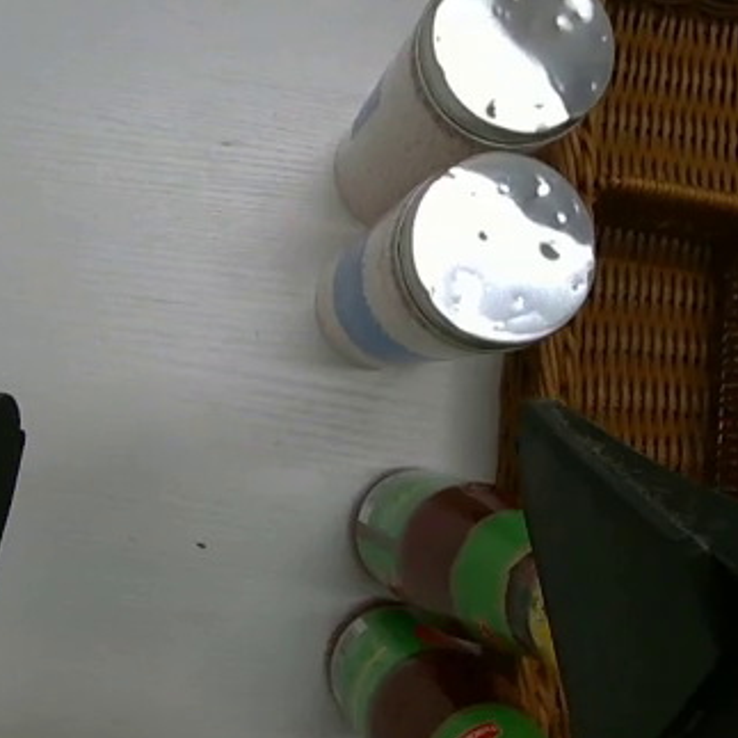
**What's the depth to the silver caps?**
Approximately 0.26 m.

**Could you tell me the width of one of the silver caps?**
My estimate is 0.06 m.

